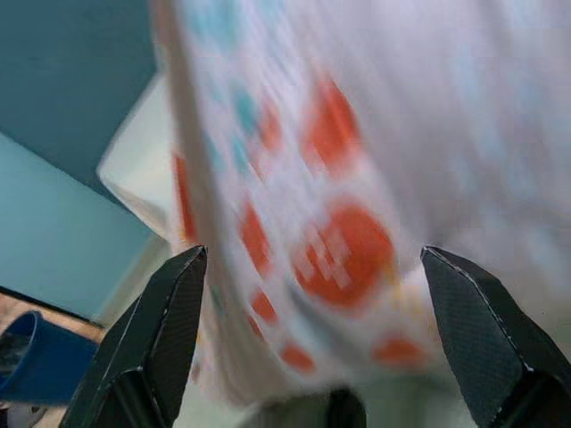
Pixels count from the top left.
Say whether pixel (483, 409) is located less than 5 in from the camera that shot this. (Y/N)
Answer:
Y
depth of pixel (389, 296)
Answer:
128 mm
